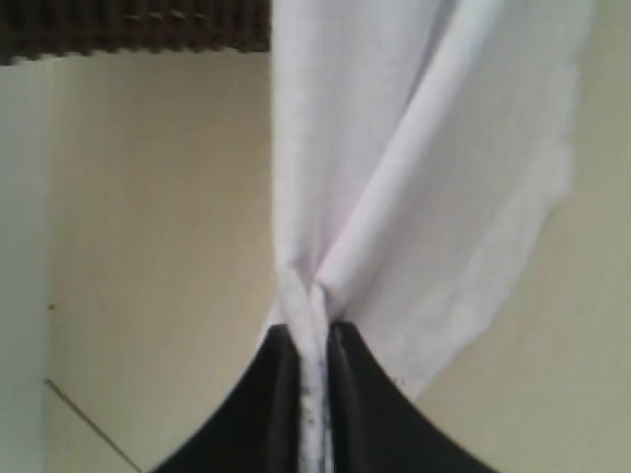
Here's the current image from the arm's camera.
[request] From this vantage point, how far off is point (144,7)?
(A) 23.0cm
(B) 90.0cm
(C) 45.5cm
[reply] A
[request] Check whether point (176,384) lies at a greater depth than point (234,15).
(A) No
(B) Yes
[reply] B
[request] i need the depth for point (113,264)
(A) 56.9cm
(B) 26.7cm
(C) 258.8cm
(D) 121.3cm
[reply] A
